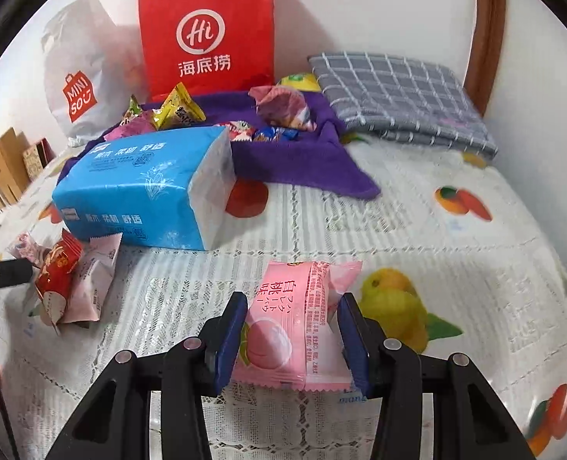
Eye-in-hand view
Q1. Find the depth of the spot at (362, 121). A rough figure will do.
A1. ~27 cm

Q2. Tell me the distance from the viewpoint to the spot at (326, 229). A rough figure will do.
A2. ~18 cm

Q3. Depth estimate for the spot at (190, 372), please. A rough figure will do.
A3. ~6 cm

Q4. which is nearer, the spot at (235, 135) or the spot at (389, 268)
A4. The spot at (389, 268)

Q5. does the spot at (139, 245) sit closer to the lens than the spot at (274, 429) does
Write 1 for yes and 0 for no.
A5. 0

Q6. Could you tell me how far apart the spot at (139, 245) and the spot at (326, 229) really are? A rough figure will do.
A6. ~15 cm

